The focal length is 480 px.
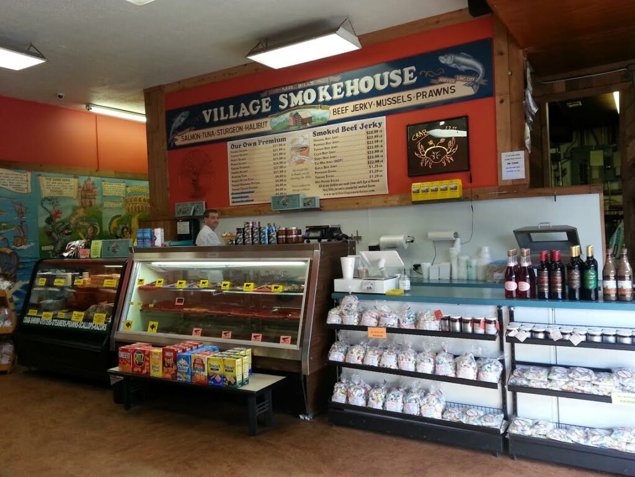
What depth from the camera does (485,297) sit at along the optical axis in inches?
133

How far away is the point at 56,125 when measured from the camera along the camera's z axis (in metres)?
7.96

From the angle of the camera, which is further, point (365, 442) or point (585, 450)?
point (365, 442)

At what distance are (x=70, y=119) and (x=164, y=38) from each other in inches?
141

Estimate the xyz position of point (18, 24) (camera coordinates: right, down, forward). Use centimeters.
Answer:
(-311, -223, 504)

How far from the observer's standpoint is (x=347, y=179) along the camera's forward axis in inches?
224

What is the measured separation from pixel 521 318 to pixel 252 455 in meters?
2.09

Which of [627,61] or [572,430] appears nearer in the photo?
[572,430]

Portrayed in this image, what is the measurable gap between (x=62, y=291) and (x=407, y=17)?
4905 mm

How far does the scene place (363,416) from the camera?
365 centimetres

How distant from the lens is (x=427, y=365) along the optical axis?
11.3ft

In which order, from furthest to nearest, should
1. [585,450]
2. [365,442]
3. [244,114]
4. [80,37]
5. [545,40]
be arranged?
[244,114] > [80,37] > [545,40] > [365,442] > [585,450]

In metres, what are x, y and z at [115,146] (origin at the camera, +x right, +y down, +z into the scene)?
(-3.67, -1.66, 8.75)

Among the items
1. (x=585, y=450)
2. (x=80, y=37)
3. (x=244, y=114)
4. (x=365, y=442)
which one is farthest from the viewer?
(x=244, y=114)

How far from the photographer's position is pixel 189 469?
3164mm

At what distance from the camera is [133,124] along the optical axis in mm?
9086

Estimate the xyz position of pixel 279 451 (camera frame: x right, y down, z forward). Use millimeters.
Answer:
(-262, 1488, 3375)

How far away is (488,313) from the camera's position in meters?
3.41

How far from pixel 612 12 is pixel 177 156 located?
553cm

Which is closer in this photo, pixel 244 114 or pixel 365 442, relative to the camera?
pixel 365 442

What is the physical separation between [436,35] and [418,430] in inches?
154

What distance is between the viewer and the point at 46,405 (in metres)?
4.48

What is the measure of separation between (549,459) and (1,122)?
26.6ft
